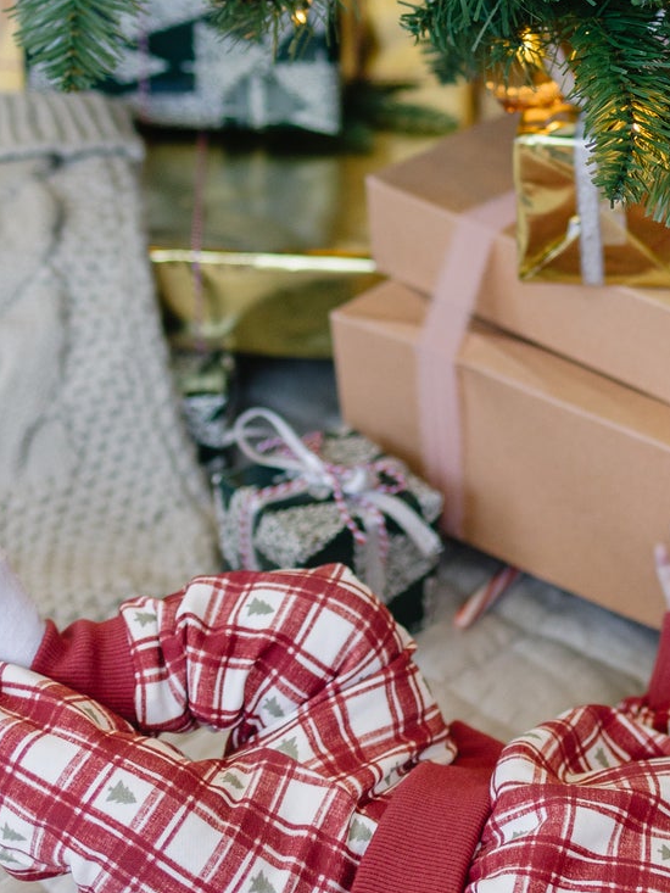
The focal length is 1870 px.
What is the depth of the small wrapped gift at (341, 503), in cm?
125.1
